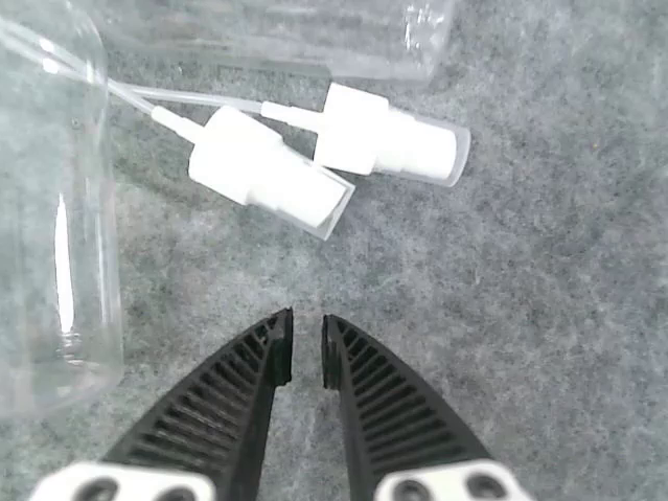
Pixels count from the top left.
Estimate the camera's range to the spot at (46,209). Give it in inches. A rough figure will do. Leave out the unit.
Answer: 6
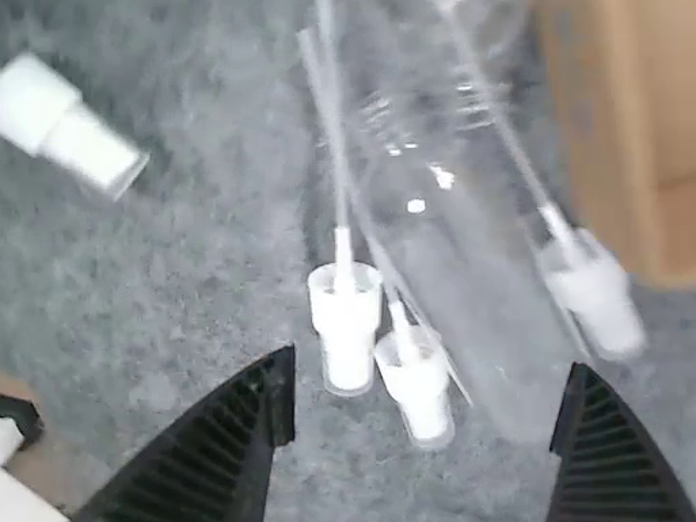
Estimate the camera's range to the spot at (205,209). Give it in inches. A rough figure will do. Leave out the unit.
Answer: 8
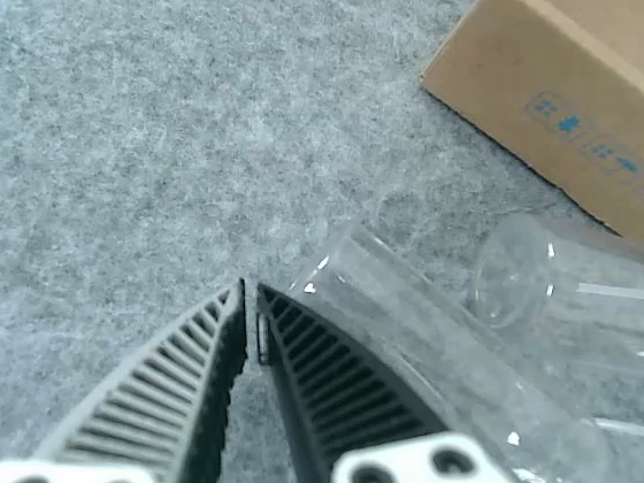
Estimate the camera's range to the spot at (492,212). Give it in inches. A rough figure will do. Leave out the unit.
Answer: 7
